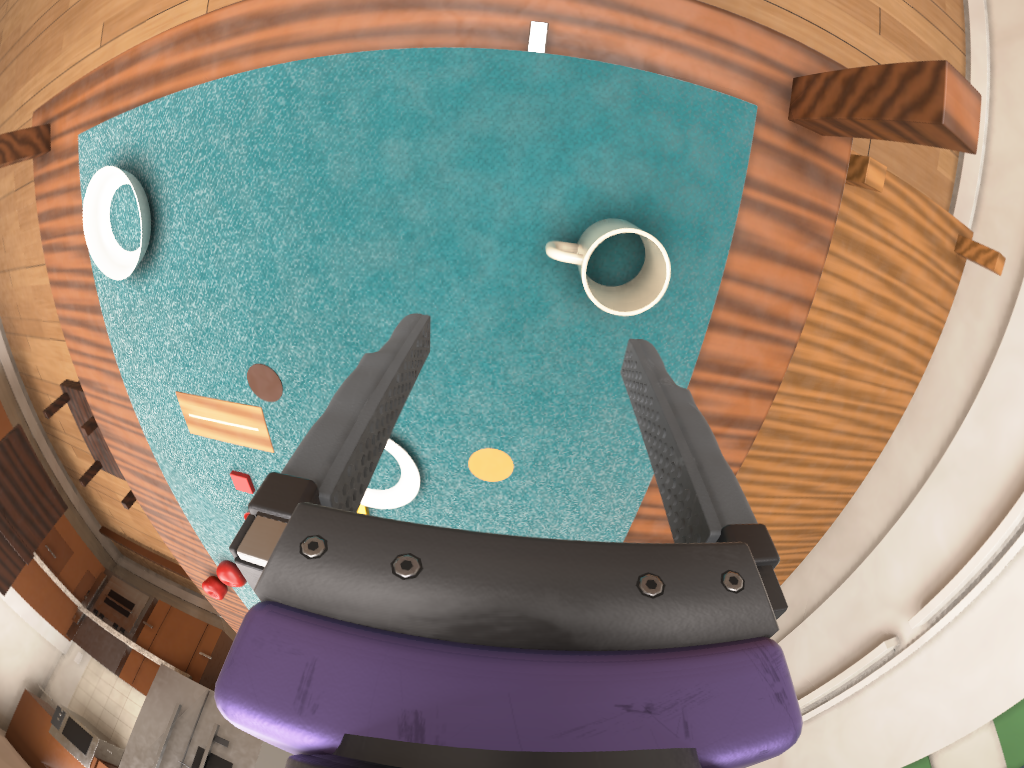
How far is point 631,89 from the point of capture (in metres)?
0.35

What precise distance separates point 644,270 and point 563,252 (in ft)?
0.39

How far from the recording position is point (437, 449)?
612mm

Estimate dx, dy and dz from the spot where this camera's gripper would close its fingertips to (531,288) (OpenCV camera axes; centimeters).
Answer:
(1.6, -9.6, 30.9)

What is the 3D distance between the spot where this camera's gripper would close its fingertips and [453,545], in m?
0.12

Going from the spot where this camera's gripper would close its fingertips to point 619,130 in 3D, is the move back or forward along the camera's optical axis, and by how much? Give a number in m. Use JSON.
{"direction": "forward", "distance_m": 0.207}

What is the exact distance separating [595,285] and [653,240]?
104 mm

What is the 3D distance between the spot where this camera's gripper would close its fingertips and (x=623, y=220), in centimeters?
32.2

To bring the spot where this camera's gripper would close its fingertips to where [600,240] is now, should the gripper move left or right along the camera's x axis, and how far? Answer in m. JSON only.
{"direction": "right", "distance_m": 0.077}

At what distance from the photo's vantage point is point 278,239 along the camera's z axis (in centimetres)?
45.1

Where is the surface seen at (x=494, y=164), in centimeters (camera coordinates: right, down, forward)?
(-1.9, -23.9, 40.3)

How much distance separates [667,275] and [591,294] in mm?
80

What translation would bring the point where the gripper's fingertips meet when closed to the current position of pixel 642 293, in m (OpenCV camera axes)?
(0.134, -0.081, 0.254)

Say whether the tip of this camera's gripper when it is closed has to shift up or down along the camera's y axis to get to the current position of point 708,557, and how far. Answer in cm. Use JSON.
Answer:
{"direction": "down", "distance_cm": 4.6}

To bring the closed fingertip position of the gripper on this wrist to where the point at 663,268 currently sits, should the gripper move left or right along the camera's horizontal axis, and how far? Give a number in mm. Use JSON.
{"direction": "right", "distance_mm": 146}

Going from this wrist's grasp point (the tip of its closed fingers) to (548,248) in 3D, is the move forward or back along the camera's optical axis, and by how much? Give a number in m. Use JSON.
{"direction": "forward", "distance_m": 0.230}

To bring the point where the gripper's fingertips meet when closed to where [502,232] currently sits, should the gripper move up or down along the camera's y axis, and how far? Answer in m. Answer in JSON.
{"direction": "up", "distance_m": 0.155}

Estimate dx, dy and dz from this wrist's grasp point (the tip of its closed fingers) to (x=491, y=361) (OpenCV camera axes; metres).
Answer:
(-0.033, -0.013, 0.363)

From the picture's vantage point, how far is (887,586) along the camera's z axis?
1077 millimetres

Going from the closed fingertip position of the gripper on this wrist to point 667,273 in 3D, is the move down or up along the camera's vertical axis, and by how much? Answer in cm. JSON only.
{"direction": "up", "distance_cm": 9.3}
